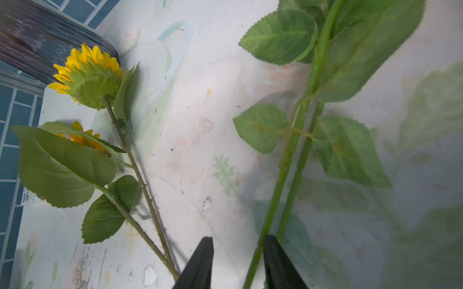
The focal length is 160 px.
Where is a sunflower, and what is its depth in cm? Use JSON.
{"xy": [90, 76], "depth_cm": 20.8}
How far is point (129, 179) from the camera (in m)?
0.20
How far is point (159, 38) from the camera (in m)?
0.23
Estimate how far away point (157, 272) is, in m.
0.16
